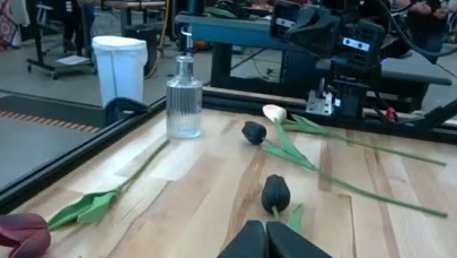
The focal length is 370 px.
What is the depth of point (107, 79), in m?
3.13
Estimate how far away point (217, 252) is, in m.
0.35
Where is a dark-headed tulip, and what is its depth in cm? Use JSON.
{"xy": [17, 231], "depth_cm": 31.6}
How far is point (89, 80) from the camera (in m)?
4.11
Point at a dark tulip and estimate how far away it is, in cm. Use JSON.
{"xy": [275, 192], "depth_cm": 41.0}
